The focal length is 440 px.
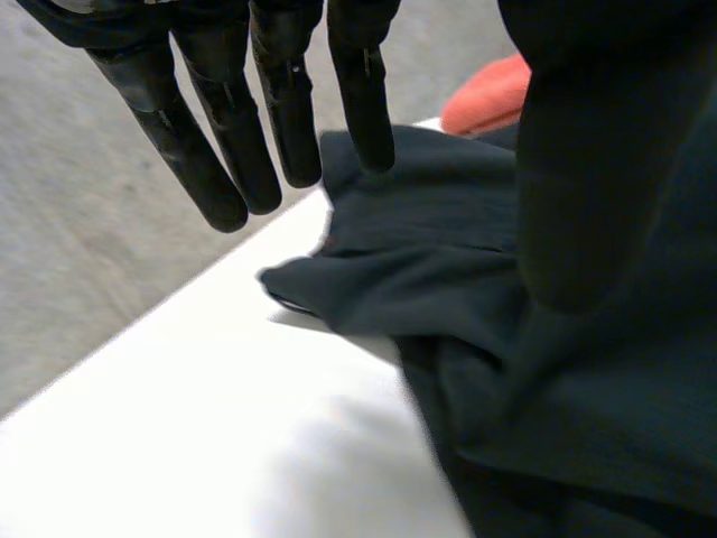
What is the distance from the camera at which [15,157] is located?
19.98 inches

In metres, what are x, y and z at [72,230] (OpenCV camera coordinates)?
(-0.361, -0.053, 0.548)

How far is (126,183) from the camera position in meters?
0.587

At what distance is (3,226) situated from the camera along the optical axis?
0.503 meters

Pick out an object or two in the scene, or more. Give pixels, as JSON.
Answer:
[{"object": "cloth", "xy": [448, 279]}]

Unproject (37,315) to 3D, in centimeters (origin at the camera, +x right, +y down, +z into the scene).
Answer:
(-38.8, 5.2, 52.6)

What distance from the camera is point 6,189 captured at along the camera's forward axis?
0.503 meters

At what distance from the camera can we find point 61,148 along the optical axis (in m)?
0.537

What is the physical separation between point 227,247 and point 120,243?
154mm

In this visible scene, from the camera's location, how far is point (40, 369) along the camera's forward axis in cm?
52.9

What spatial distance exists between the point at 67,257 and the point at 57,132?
0.500 feet

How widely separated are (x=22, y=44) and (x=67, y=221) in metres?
0.207

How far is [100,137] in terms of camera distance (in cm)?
56.3

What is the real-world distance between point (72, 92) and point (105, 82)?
0.043 metres

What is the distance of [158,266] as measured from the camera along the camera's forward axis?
0.619m
